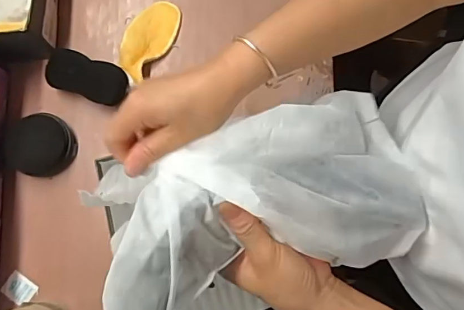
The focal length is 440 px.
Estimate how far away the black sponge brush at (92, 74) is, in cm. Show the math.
Opposite edges: (46, 64), (128, 91)
True size parallel to the image plane: about 13.0 cm
Size in pixels = sqrt((128 - 46)^2 + (91 - 64)^2) = 86 px
Distance = focal length * true size / size in pixels = 440 * 13.0 / 86 = 66.5 cm
